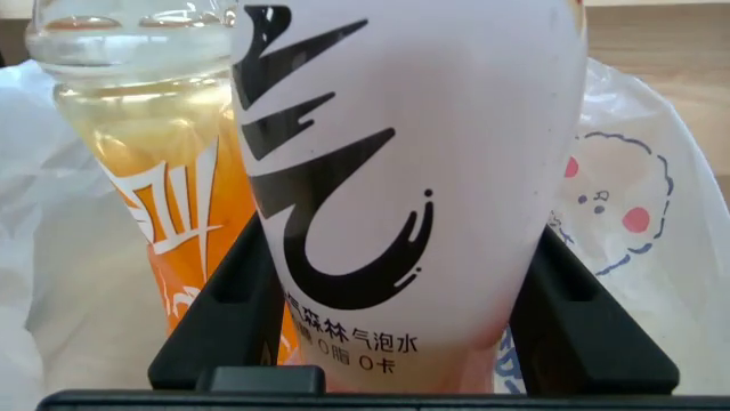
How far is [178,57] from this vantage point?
104 mm

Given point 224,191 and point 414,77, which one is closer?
point 414,77

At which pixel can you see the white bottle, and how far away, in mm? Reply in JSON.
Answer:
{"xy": [412, 195], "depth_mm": 59}

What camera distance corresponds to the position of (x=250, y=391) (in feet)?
0.19

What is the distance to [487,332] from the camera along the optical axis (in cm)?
8.3

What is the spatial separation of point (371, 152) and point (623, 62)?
369 millimetres

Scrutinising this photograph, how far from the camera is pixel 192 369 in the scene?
64 mm

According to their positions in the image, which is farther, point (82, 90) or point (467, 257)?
point (82, 90)

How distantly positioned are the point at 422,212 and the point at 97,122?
0.10 metres

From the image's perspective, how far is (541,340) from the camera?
0.08 metres

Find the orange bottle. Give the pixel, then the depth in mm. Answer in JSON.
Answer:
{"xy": [144, 182], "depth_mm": 116}

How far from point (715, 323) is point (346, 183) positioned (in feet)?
0.43

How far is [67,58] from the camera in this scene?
0.10 metres

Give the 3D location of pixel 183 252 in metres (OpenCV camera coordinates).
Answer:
(-0.063, 0.017, 0.132)

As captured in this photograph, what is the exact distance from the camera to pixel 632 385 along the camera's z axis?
6.2 centimetres

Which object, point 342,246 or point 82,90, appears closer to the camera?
point 342,246

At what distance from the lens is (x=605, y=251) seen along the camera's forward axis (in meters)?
0.15

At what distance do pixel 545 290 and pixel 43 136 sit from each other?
209 mm

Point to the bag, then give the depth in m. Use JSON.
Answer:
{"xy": [645, 195], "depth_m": 0.139}

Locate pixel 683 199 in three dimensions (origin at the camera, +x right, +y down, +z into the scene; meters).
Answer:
(0.113, -0.002, 0.128)
